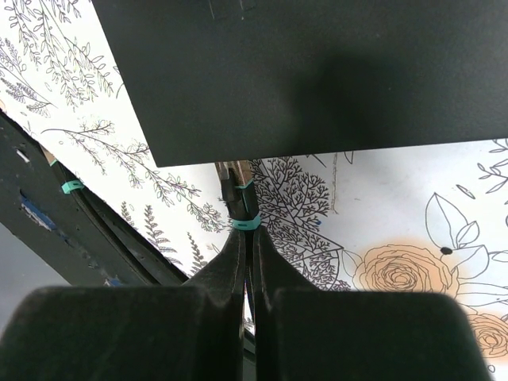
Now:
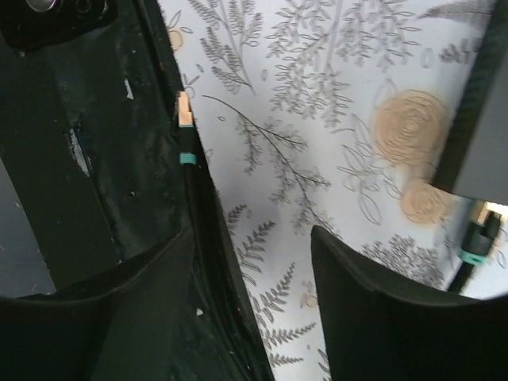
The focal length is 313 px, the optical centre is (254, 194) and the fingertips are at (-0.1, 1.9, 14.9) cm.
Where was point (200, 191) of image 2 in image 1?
[90, 205]
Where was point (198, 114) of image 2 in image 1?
[50, 149]
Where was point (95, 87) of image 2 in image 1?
[12, 167]
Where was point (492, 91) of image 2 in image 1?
out of view
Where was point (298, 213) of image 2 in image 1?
[156, 186]
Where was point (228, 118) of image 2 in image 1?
[63, 139]
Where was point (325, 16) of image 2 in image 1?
out of view
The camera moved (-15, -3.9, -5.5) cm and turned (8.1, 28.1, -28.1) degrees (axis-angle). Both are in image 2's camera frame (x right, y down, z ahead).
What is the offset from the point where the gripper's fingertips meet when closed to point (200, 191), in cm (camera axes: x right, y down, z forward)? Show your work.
Same point in image 1: (90, 205)
Lens distortion: small
With the camera's turn undone = (90, 205) rotated by (-8.1, -28.1, 28.1) degrees = (-182, 93)
Parallax in x = -182 − 200 = -382 px
Pixels from centre = -182 − 254 = -436 px
Depth = (focal length × move right − pixels from centre × move ahead) ÷ parallax = (313 × (-15) − (-436) × (-5.5)) ÷ (-382) = (-4695 − 2398) ÷ (-382) = -7093 ÷ (-382) = 18.6 cm
Right of the camera = (x − centre x) × depth ÷ focal length = (200 − 254) × 18.6 ÷ 313 = -3.2 cm
Down from the camera = (y − centre y) × depth ÷ focal length = (191 − 194) × 18.6 ÷ 313 = -0.2 cm
From the fingertips = (right, down, depth) − fingertips = (-3.2, -0.2, 18.6) − (-0.1, 1.9, 14.9) = (-3.1, -2.1, 3.7) cm
Is that point where the fingertips would close? no
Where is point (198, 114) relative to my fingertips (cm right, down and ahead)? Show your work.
Same point in image 1: (50, 149)
Lens distortion: small
With the camera's turn undone = (50, 149) rotated by (-8.1, -28.1, 28.1) degrees = (-200, -15)
Parallax in x = -200 − 198 = -398 px
Pixels from centre = -200 − 254 = -454 px
Depth = (focal length × move right − pixels from centre × move ahead) ÷ parallax = (313 × (-15) − (-454) × (-5.5)) ÷ (-398) = (-4695 − 2497) ÷ (-398) = -7192 ÷ (-398) = 18.1 cm
Right of the camera = (x − centre x) × depth ÷ focal length = (198 − 254) × 18.1 ÷ 313 = -3.2 cm
Down from the camera = (y − centre y) × depth ÷ focal length = (114 − 194) × 18.1 ÷ 313 = -4.6 cm
From the fingertips = (right, down, depth) − fingertips = (-3.2, -4.6, 18.1) − (-0.1, 1.9, 14.9) = (-3.1, -6.5, 3.2) cm
Is that point where the fingertips would close? no
